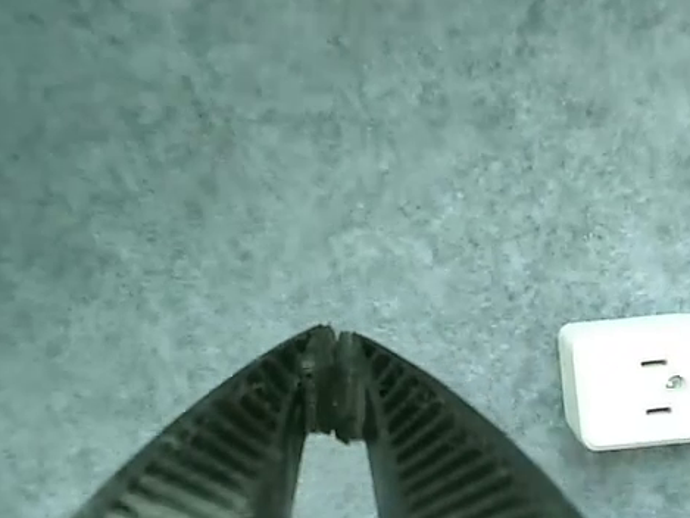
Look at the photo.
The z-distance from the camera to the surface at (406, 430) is 0.104m.
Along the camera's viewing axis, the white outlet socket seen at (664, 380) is 0.164m out.
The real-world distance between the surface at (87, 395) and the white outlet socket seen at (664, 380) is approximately 0.160m.
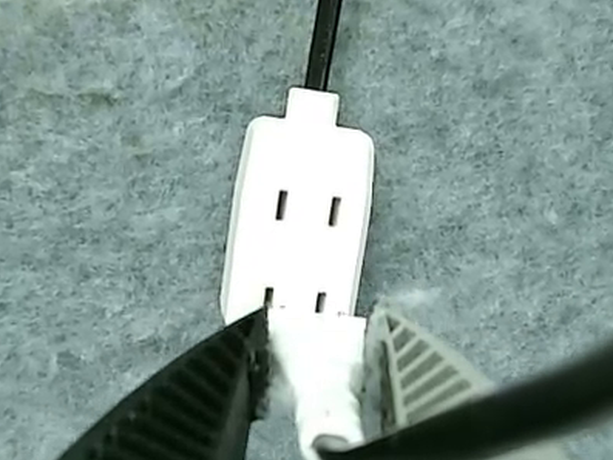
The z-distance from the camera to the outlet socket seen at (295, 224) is 0.154m.
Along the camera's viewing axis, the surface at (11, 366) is 0.169m out.
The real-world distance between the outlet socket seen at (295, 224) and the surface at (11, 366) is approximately 0.078m.
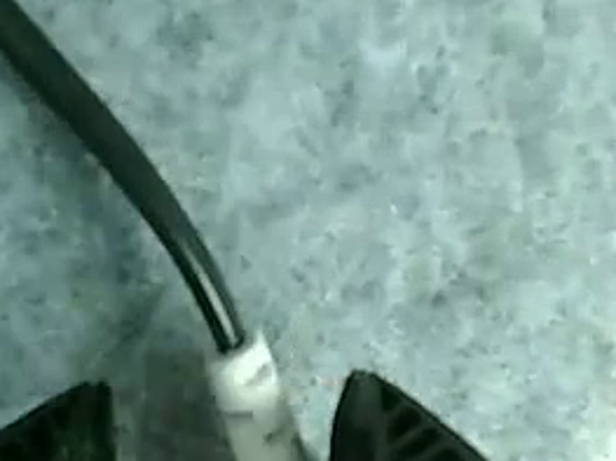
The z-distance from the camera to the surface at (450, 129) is 0.130m.
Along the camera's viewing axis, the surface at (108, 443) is 0.117m out.
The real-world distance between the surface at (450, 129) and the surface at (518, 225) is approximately 0.016m.
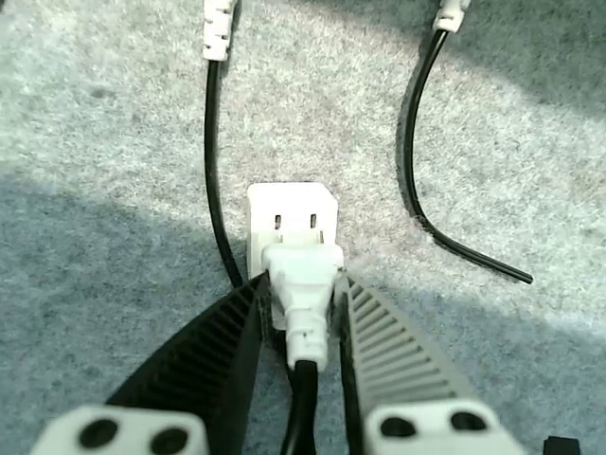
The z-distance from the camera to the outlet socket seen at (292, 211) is 0.149m.
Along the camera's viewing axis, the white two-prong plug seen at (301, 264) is 0.134m out.
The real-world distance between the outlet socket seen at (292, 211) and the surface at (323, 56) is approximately 0.055m.
